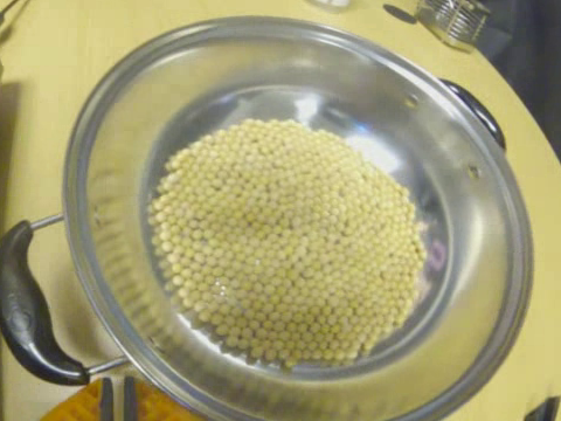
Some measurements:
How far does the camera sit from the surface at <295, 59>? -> 264 millimeters
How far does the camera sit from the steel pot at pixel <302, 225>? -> 249 millimeters
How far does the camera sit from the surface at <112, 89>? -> 189 millimeters
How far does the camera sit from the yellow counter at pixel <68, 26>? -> 314 millimeters
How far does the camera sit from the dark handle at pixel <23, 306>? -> 120 millimeters
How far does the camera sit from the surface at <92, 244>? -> 140 millimeters
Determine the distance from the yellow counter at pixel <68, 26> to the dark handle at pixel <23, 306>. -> 357 millimeters
